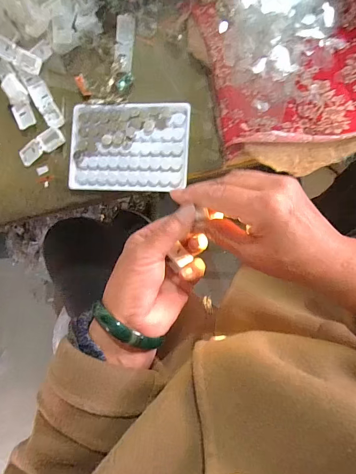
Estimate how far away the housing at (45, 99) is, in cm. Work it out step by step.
Edges: (32, 78), (59, 127)
True size ≈ 6.3 cm
Apparent size = √((59 − 32)² + (127 − 78)²) = 56 px
Focal length ≈ 320 px
Distance = focal length × true size ÷ apparent size = 320 × 6.3 ÷ 56 = 36.0 cm
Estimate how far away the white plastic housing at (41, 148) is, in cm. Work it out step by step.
Edges: (20, 160), (62, 132)
True size ≈ 5.5 cm
Apparent size = √((62 − 20)² + (160 − 132)²) = 50 px
Distance = focal length × true size ÷ apparent size = 320 × 5.5 ÷ 50 = 35.2 cm
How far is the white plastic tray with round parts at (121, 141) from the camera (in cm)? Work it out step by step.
Edges: (70, 147), (188, 146)
True size ≈ 12.7 cm
Apparent size = √((188 − 70)² + (147 − 146)²) = 118 px
Distance = focal length × true size ÷ apparent size = 320 × 12.7 ÷ 118 = 34.4 cm
